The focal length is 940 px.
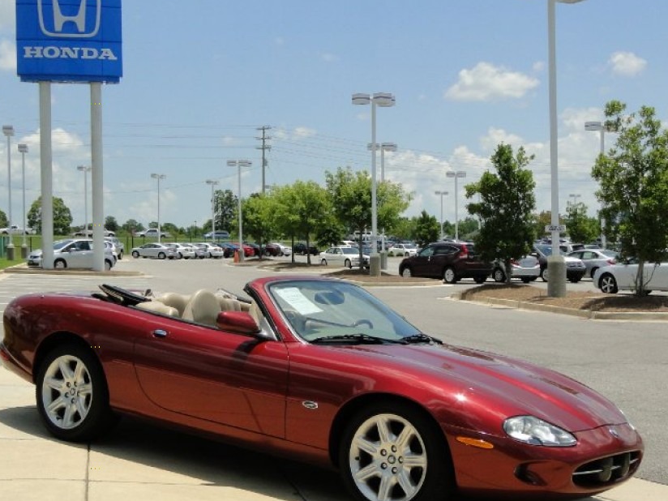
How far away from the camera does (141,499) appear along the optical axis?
530cm

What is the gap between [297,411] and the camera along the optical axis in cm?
549

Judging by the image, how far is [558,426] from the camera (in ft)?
16.6

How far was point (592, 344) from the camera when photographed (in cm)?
1469

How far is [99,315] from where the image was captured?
6599mm

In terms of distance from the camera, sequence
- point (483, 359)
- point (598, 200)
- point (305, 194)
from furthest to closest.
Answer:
point (305, 194) > point (598, 200) > point (483, 359)

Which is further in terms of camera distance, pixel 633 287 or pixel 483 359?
pixel 633 287

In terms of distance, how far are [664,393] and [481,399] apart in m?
5.53

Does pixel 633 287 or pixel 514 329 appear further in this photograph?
pixel 633 287

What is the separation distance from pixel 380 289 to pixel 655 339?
1672cm

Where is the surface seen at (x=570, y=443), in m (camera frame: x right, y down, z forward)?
(1.26, 1.02, 4.98)

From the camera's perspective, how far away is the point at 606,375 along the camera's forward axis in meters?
11.1

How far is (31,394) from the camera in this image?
8.54 m

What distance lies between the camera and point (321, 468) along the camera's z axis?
18.6 ft

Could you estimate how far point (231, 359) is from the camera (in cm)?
584

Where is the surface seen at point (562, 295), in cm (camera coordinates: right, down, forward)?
(571, 113, 2342)

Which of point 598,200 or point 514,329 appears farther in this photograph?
point 598,200

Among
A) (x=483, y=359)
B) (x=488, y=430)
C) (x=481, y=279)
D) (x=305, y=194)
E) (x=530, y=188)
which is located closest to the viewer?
(x=488, y=430)

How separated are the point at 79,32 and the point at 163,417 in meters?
35.8

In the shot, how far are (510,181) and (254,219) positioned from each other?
144 ft

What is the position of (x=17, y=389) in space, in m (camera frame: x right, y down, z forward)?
(-2.98, 1.31, 8.87)

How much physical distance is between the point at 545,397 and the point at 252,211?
65596 millimetres

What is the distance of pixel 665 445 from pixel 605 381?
10.2 ft
